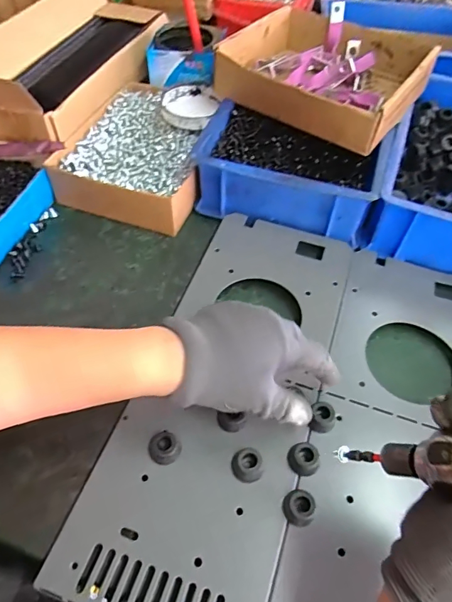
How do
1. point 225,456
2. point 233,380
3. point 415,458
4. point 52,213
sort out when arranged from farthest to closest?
point 52,213 > point 225,456 > point 233,380 > point 415,458

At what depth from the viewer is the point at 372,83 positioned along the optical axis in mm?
573

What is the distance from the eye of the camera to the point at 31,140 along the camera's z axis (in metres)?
0.52

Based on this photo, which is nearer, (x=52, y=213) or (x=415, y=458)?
(x=415, y=458)

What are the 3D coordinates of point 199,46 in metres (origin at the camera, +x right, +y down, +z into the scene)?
(-0.034, -0.333, 0.584)

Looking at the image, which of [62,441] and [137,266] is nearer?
[62,441]

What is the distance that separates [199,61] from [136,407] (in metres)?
0.46

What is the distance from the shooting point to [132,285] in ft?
1.55

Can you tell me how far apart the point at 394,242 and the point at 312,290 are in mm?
110

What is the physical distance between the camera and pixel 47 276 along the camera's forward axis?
1.551 ft

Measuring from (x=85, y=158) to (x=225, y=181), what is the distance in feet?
0.59

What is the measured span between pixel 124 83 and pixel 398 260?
431 millimetres

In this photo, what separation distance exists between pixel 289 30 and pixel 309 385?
0.48 meters

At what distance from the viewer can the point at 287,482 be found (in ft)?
1.11

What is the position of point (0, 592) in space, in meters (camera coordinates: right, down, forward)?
(-0.171, 0.221, 0.339)

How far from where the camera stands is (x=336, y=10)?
569 millimetres

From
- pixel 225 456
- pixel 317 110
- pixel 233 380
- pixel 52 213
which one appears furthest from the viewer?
pixel 52 213

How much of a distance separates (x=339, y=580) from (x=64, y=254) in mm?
401

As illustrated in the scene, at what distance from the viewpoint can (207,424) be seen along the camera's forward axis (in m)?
0.36

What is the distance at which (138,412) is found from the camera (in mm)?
369

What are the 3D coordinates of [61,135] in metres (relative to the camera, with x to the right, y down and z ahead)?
(-0.188, -0.189, 0.510)

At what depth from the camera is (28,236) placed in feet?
1.66
